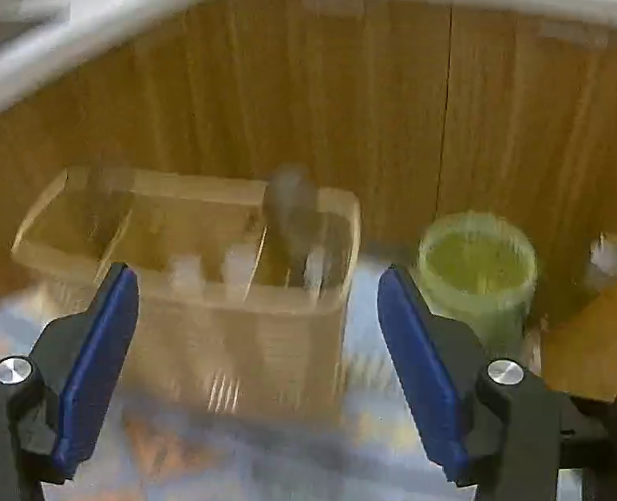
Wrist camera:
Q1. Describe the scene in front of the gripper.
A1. A beige divided holder with a few blurry items in it stands next to a green container on a patterned, light blue surface. Behind them is a brown panel that looks like wood. Two dark fingers with blue pads reach in from the bottom of the view.

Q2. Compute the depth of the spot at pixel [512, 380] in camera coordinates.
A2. 0.081 m

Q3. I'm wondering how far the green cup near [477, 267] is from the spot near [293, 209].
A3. 1.001 m

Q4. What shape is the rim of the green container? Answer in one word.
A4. Round

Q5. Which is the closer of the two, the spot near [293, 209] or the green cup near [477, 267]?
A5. the spot near [293, 209]

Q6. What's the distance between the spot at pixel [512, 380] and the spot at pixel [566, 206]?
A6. 1.124 m

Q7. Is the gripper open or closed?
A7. It is open.

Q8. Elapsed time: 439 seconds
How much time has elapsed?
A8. The elapsed time is 439 seconds.

